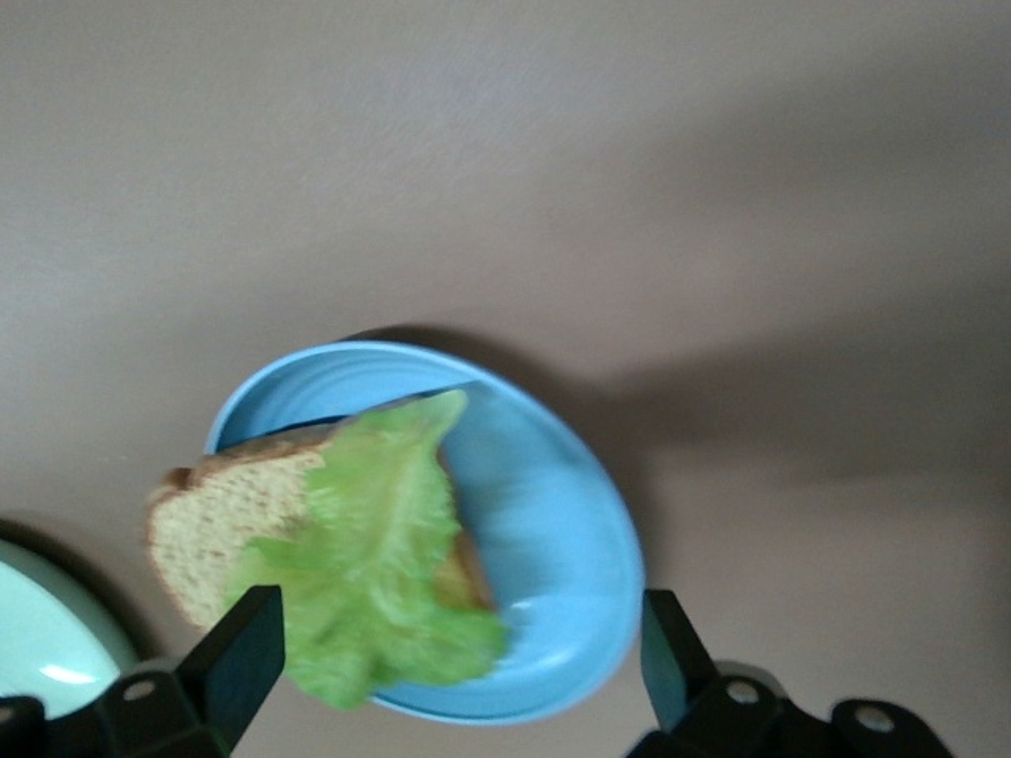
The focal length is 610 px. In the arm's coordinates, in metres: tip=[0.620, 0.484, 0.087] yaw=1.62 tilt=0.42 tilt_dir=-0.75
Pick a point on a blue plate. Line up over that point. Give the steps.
Blue plate: pixel (555, 506)
Going straight down, the gripper lands at: (543, 456)
Gap right in the image ≈ 0.005 m
Gap up in the image ≈ -0.022 m
Image right, in the arm's axes = (cos(yaw), sin(yaw)) = (cos(1.62), sin(1.62)) = (-0.049, 0.999)
Image up, in the arm's axes = (-sin(yaw), cos(yaw)) = (-0.999, -0.049)
Move = gap right × image right + gap up × image up = 0.005 × (-0.049, 0.999) + (-0.022) × (-0.999, -0.049) = (0.022, 0.006) m
Goal = tip + move = (0.620, 0.484) + (0.022, 0.006) = (0.642, 0.490) m
Length of the move = √(0.022² + 0.006²) = 0.023 m
Lined up before moving (within 0.02 m)? 0.023 ≥ 0.02, so no
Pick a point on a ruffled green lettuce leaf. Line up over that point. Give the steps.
Ruffled green lettuce leaf: pixel (372, 577)
Going straight down, the gripper lands at: (543, 456)
Gap right in the image ≈ -0.058 m
Gap up in the image ≈ -0.041 m
Image right, in the arm's axes = (cos(yaw), sin(yaw)) = (cos(1.62), sin(1.62)) = (-0.049, 0.999)
Image up, in the arm's axes = (-sin(yaw), cos(yaw)) = (-0.999, -0.049)
Move = gap right × image right + gap up × image up = -0.058 × (-0.049, 0.999) + (-0.041) × (-0.999, -0.049) = (0.044, -0.056) m
Goal = tip + move = (0.620, 0.484) + (0.044, -0.056) = (0.664, 0.428) m
Length of the move = √(0.044² + (-0.056)²) = 0.071 m
Lined up before moving (within 0.02 m)? 0.071 ≥ 0.02, so no
